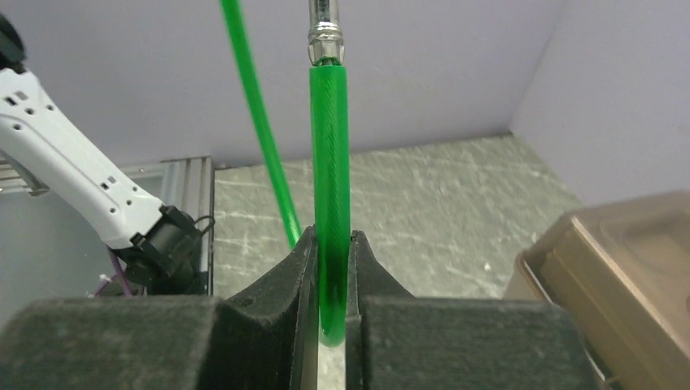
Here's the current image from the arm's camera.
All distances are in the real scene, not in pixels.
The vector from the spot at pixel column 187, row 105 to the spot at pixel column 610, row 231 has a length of 66.5 cm.
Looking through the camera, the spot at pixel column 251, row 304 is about 7.3 cm away.
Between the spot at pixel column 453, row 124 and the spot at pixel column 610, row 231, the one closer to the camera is the spot at pixel column 610, row 231.
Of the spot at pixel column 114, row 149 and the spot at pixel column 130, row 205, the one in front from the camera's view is the spot at pixel column 130, row 205.
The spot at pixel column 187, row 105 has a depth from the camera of 63.7 cm.
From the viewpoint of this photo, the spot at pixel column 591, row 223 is 38.6 cm away.
